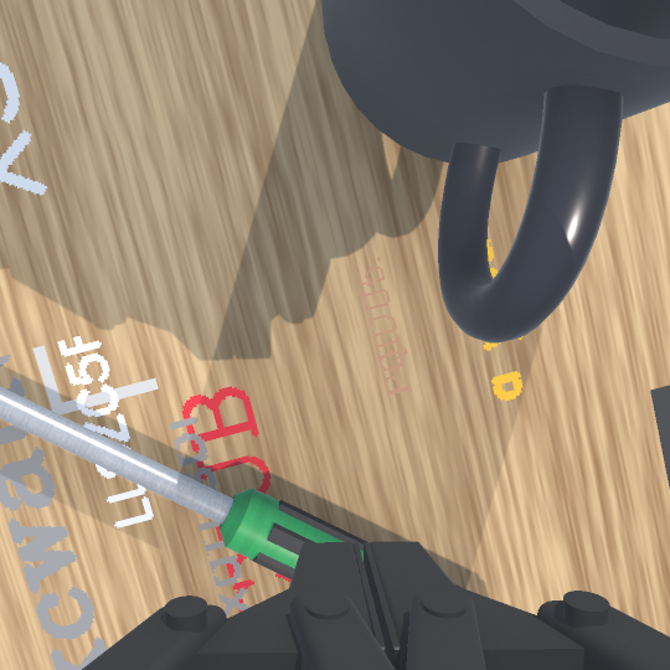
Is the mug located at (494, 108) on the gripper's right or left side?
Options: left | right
right
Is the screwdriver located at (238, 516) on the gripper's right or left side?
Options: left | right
left
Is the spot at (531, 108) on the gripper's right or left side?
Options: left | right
right
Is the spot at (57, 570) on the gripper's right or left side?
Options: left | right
left
